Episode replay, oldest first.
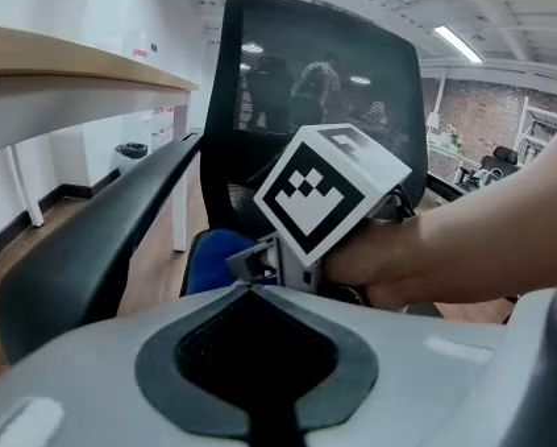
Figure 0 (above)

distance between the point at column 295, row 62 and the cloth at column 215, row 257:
37.9 cm
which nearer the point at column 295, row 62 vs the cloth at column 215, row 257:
the cloth at column 215, row 257
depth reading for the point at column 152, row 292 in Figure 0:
71.1 cm
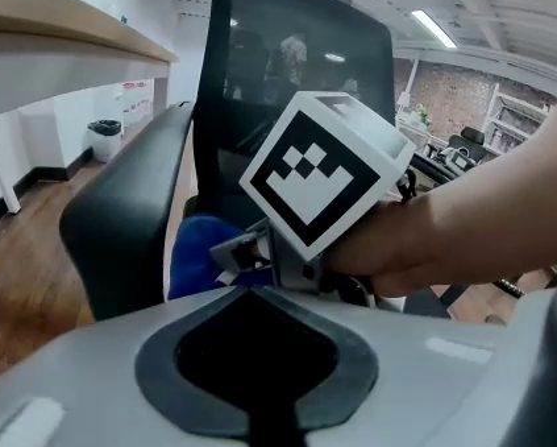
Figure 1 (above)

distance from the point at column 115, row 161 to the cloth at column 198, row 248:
13.7 cm
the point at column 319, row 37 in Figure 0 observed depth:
31.3 cm
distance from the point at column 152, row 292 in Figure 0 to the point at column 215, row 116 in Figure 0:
75.7 cm
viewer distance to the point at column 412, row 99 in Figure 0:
37.8 cm
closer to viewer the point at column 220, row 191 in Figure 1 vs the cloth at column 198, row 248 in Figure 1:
the cloth at column 198, row 248 in Figure 1
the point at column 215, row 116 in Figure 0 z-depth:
28.1 cm
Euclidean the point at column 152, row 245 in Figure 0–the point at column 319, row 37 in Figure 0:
108.1 cm
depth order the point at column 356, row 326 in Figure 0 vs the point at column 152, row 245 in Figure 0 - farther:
the point at column 152, row 245 in Figure 0
